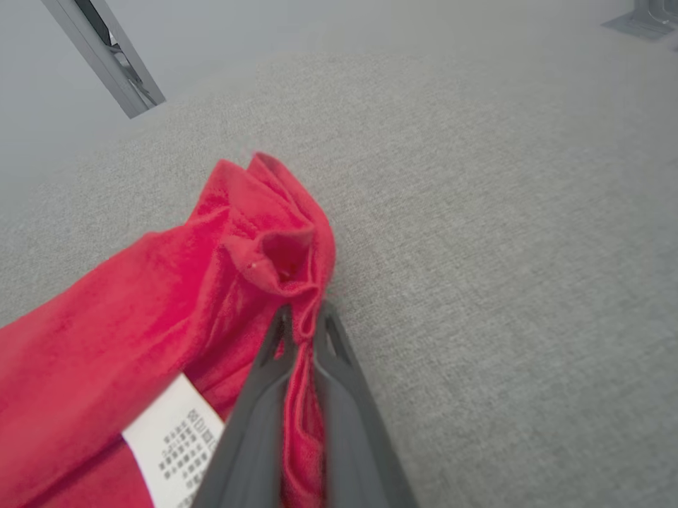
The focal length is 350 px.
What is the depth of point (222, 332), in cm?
11.3
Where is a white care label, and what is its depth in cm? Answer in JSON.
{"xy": [177, 438], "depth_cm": 9.6}
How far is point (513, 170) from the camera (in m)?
0.141
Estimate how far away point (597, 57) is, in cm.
17.4
